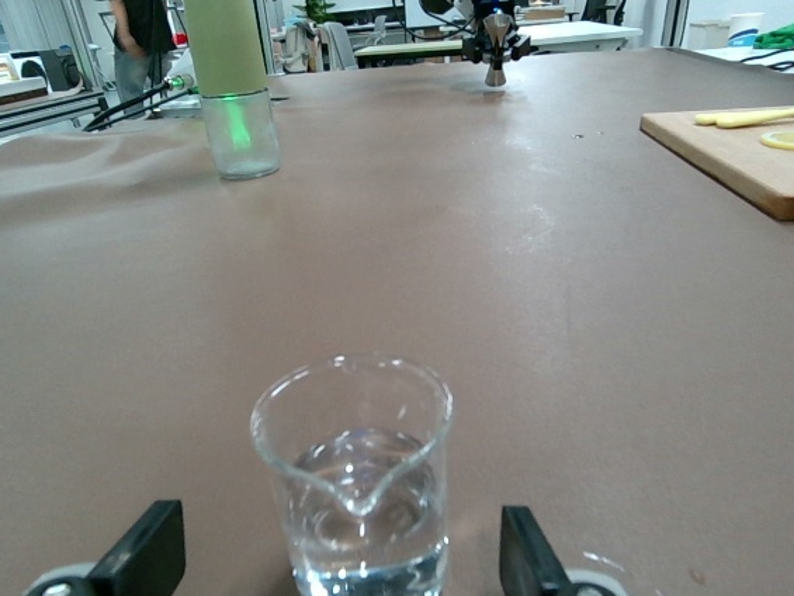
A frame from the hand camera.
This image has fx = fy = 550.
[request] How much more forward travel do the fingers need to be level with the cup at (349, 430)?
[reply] 5.1 cm
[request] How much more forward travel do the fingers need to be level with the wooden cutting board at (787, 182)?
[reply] 23.4 cm
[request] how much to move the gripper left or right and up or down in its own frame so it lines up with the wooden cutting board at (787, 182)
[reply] Right by 30.2 cm and up by 13.0 cm
